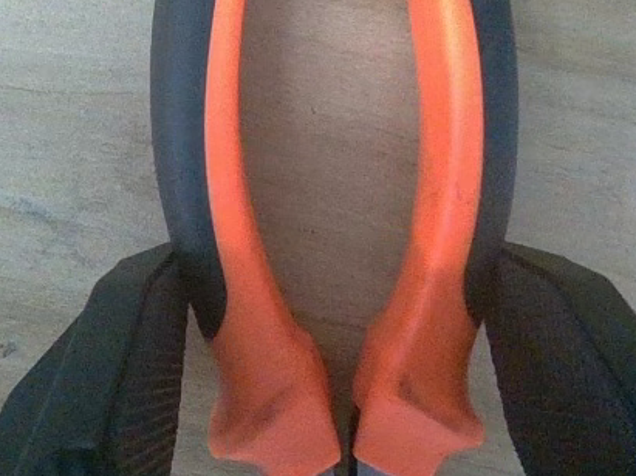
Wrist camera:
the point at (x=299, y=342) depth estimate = 0.089 m
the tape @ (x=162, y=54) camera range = not in the image
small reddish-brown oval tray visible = no
